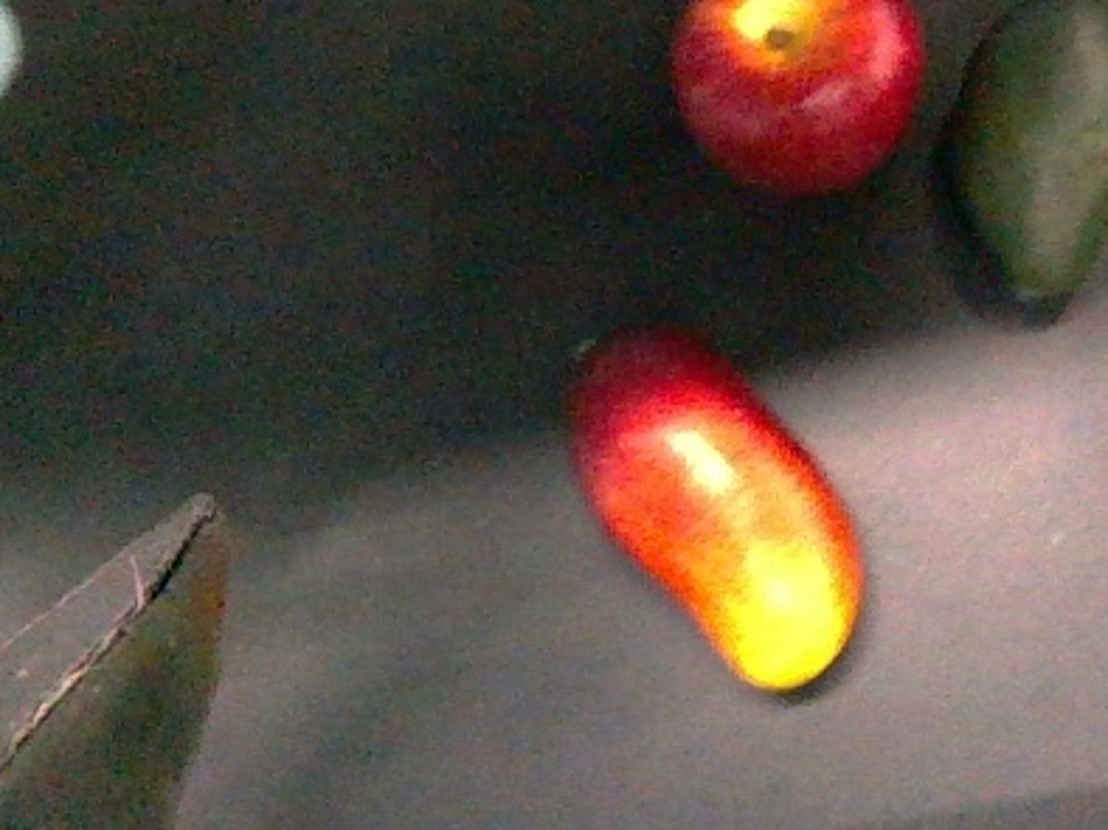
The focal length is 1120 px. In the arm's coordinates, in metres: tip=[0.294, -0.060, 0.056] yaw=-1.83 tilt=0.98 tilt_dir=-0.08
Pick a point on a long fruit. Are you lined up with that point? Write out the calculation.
Long fruit: at (718, 505)
Where the gripper would land if it went straight down: (832, 732)
Offset right in the picture ≈ -0.027 m
Offset up in the picture ≈ 0.060 m
Picture right, in the arm's axes = (cos(yaw), sin(yaw)) = (cos(-1.83), sin(-1.83)) = (-0.256, -0.967)
Picture up, in the arm's axes = (-sin(yaw), cos(yaw)) = (0.967, -0.256)
Move = offset right * picture right + offset up * picture up = -0.027 * (-0.256, -0.967) + 0.060 * (0.967, -0.256) = (0.065, 0.011) m
Target = tip + move = (0.294, -0.060) + (0.065, 0.011) = (0.359, -0.049) m
Distance to move = sqrt(0.065^2 + 0.011^2) = 0.066 m
Lined up (within 0.02 m)? 0.066 >= 0.02, so no
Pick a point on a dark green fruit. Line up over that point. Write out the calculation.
Dark green fruit: at (1047, 139)
Where the gripper would land if it went straight down: (832, 732)
Offset right in the picture ≈ 0.078 m
Offset up in the picture ≈ 0.162 m
Picture right, in the arm's axes = (cos(yaw), sin(yaw)) = (cos(-1.83), sin(-1.83)) = (-0.256, -0.967)
Picture up, in the arm's axes = (-sin(yaw), cos(yaw)) = (0.967, -0.256)
Move = offset right * picture right + offset up * picture up = 0.078 * (-0.256, -0.967) + 0.162 * (0.967, -0.256) = (0.137, -0.117) m
Target = tip + move = (0.294, -0.060) + (0.137, -0.117) = (0.431, -0.177) m
Distance to move = sqrt(0.137^2 + (-0.117)^2) = 0.180 m
Lined up already (within 0.02 m)? 0.180 >= 0.02, so no
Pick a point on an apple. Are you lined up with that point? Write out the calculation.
Apple: at (800, 68)
Where the gripper would land if it went straight down: (832, 732)
Offset right in the picture ≈ 0.007 m, ignoring height (the point only appears left of the landing spot because of the viewpoint)
Offset up in the picture ≈ 0.185 m
Picture right, in the arm's axes = (cos(yaw), sin(yaw)) = (cos(-1.83), sin(-1.83)) = (-0.256, -0.967)
Picture up, in the arm's axes = (-sin(yaw), cos(yaw)) = (0.967, -0.256)
Move = offset right * picture right + offset up * picture up = 0.007 * (-0.256, -0.967) + 0.185 * (0.967, -0.256) = (0.177, -0.054) m
Target = tip + move = (0.294, -0.060) + (0.177, -0.054) = (0.471, -0.114) m
Distance to move = sqrt(0.177^2 + (-0.054)^2) = 0.185 m
Lined up (within 0.02 m)? 0.185 >= 0.02, so no
